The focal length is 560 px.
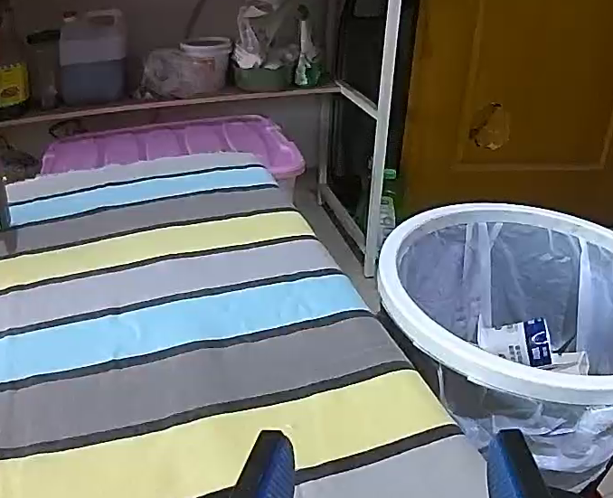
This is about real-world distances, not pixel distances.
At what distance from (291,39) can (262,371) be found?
113.8 cm

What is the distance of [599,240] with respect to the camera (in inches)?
17.19

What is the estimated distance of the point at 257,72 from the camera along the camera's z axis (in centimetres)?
127.0

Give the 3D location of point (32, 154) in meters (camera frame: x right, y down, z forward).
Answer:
(-0.695, -0.246, 1.264)

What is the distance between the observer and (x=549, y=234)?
0.464 metres

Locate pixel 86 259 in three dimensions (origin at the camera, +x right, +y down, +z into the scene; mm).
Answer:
(-165, 5, 392)

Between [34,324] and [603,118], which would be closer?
[34,324]

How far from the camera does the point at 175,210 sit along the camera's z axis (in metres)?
0.461

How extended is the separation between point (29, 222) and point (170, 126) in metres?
0.870

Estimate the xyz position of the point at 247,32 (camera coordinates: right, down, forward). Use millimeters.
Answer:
(-145, -489, 1189)

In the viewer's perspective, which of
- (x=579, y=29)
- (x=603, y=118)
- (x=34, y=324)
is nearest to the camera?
(x=34, y=324)

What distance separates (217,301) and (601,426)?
0.244 m

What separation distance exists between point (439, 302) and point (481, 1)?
0.984 metres

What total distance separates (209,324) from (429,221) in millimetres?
207

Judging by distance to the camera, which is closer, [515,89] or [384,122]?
[384,122]

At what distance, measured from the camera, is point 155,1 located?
1.276 m

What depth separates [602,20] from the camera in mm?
1245

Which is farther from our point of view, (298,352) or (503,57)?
(503,57)

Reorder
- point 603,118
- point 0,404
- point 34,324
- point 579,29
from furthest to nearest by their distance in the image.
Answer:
point 603,118
point 579,29
point 34,324
point 0,404

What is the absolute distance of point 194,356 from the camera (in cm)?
30.2

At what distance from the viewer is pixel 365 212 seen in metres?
1.342

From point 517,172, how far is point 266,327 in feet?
4.149

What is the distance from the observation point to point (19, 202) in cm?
47.7
